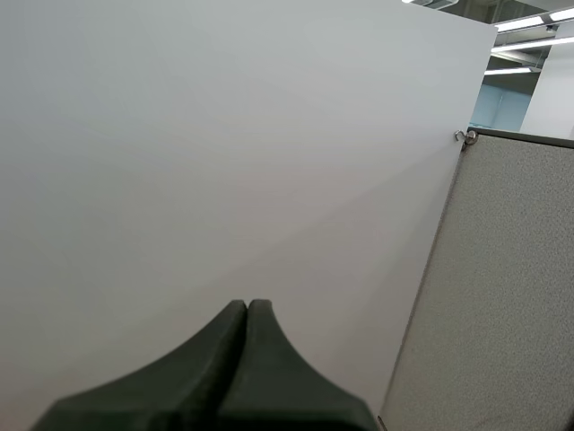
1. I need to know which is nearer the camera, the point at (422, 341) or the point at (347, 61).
the point at (347, 61)
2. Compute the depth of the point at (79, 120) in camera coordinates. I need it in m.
I'd say 0.409m.
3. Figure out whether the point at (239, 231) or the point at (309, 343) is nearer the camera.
The point at (239, 231), I think.
